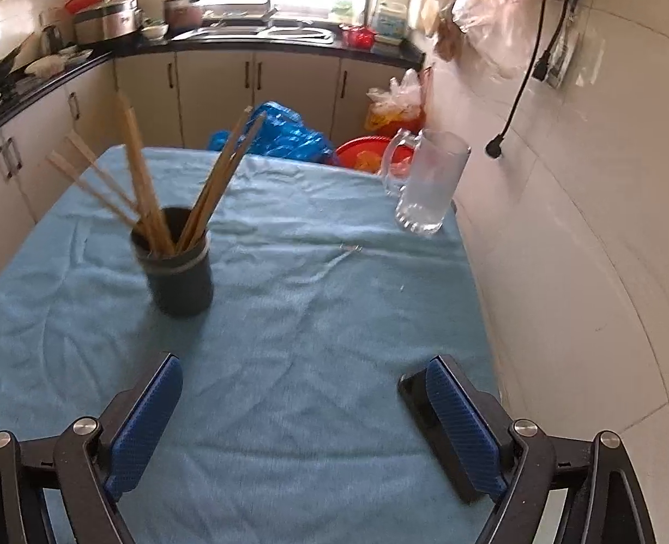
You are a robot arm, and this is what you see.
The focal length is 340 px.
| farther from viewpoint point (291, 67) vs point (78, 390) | point (291, 67) |
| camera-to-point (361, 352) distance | 367 millimetres |
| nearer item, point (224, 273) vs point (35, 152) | point (224, 273) |
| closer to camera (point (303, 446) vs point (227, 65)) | point (303, 446) |
